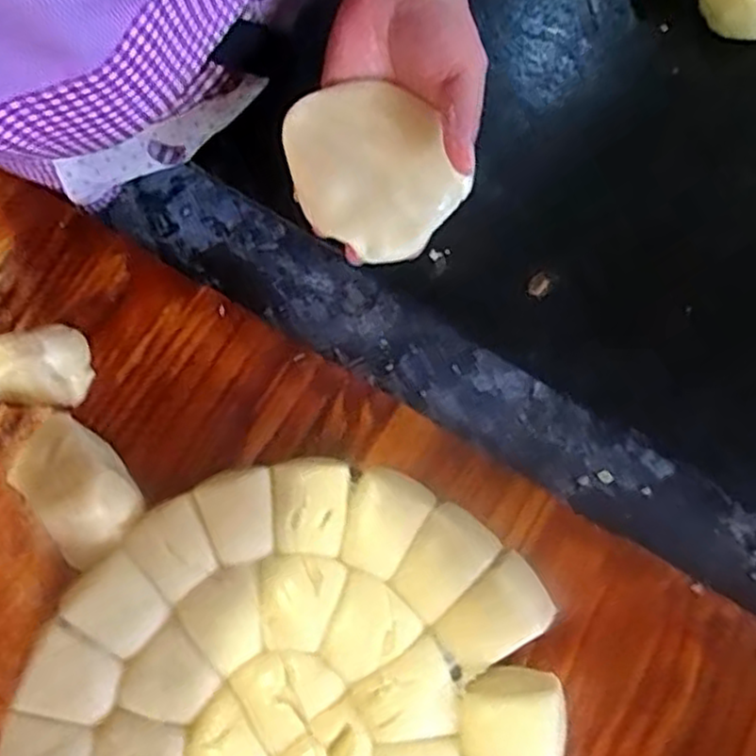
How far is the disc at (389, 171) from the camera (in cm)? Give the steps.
Edge pixels: (290, 175), (473, 177)
Physical size ~ 11.0 cm
Size in pixels = sqrt((473 - 290)**2 + (177 - 175)**2) = 183 px
Focal length ~ 720 px
Distance from the camera = focal length * physical size / size in pixels = 720 * 11.0 / 183 = 43.3 cm
